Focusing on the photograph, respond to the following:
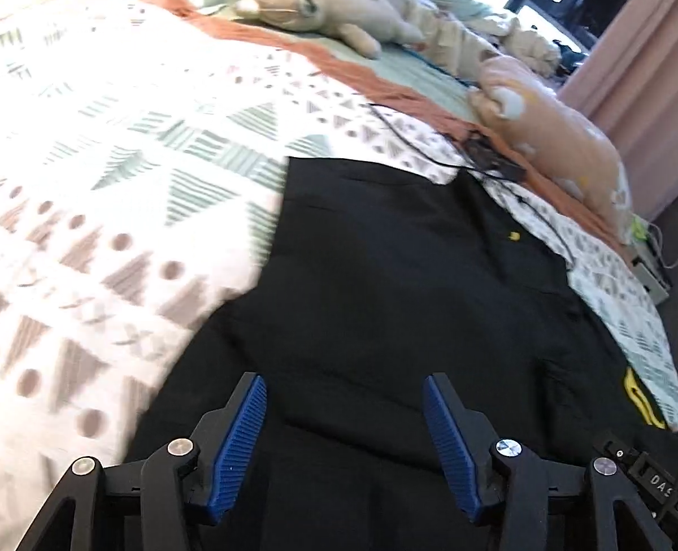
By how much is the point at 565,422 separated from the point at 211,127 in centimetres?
46.1

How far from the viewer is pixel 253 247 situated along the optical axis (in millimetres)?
263

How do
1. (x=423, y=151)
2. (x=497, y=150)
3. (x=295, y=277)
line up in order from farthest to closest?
(x=497, y=150) → (x=423, y=151) → (x=295, y=277)

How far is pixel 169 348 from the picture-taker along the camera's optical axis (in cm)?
18.5

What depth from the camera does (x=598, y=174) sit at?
76.1cm

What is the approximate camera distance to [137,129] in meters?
0.289

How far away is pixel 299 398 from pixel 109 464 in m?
0.113

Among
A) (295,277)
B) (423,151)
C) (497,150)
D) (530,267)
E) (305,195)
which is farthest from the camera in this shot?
(497,150)

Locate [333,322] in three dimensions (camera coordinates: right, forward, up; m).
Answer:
(-0.004, 0.226, -0.031)

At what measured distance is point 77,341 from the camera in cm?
15.4

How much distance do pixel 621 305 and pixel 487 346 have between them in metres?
0.506

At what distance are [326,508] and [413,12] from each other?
1468 millimetres

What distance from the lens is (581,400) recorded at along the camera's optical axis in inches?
11.19

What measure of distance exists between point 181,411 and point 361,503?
4.24 inches

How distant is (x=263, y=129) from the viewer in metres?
0.361

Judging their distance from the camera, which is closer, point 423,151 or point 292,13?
point 423,151

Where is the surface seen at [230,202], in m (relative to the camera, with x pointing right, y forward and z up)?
(-0.092, 0.281, 0.062)

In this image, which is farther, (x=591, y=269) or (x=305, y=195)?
(x=591, y=269)

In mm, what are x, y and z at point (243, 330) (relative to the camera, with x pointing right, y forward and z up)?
(-54, 190, -31)

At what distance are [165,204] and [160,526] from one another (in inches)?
9.75

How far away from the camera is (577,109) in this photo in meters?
1.092

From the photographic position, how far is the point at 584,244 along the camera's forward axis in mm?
592

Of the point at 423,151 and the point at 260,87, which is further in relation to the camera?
the point at 423,151
